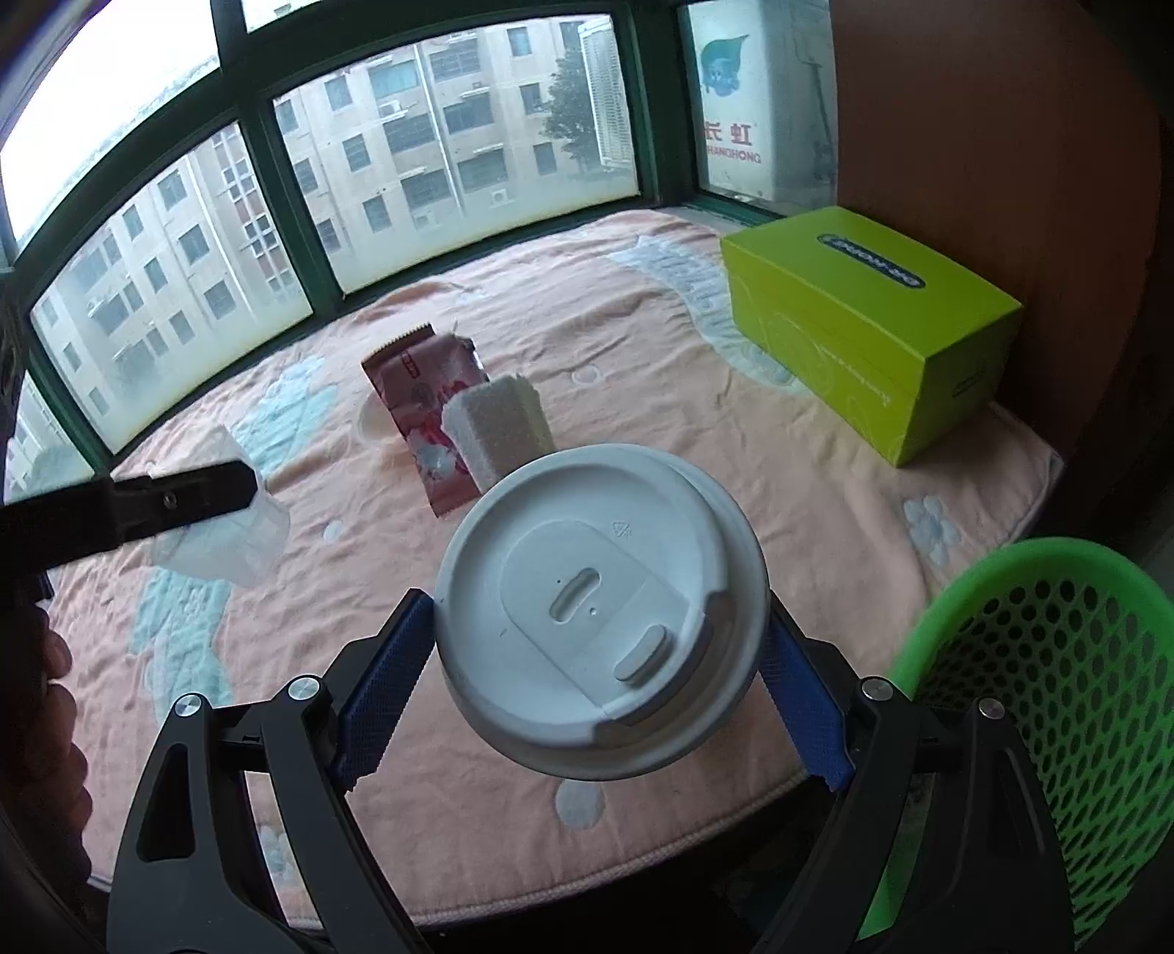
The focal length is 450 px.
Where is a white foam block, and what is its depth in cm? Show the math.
Location: (495, 422)
Endpoints: (458, 450), (539, 402)
Size in the image = sqrt((539 - 458)^2 + (450 - 402)^2) = 94 px
Actual size ≈ 6.0 cm
Depth = focal length * actual size / size in the image = 450 * 6.0 / 94 = 28.7 cm
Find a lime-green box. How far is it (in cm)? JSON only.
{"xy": [899, 336], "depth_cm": 19.7}
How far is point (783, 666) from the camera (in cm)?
9.1
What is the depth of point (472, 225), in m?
0.66
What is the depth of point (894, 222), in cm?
28.5
